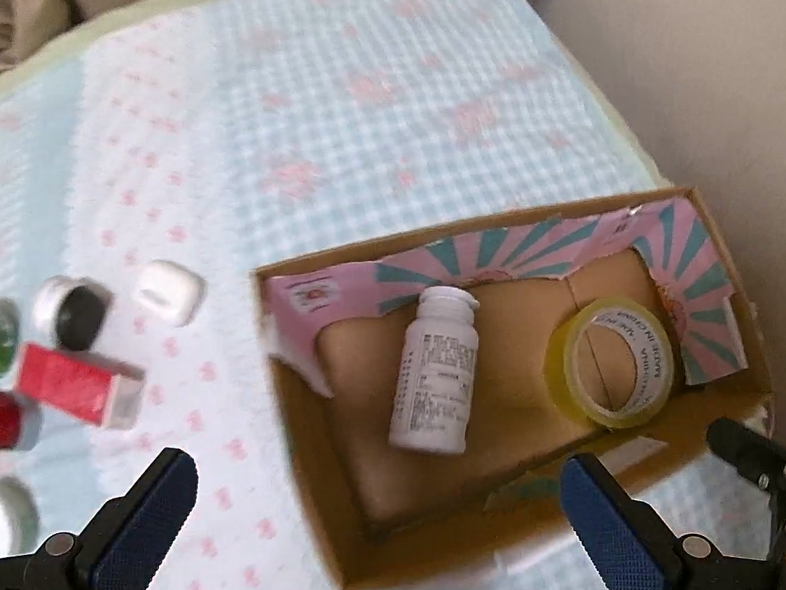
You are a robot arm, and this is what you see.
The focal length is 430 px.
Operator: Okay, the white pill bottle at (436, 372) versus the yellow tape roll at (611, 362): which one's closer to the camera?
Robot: the white pill bottle
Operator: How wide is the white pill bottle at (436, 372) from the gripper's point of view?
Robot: 4.6 cm
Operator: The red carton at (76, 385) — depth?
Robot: 25.5 cm
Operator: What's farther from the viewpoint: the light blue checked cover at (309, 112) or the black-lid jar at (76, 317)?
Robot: the light blue checked cover
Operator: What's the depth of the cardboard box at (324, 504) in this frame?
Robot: 20.1 cm
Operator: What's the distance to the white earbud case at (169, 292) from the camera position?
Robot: 30.2 cm
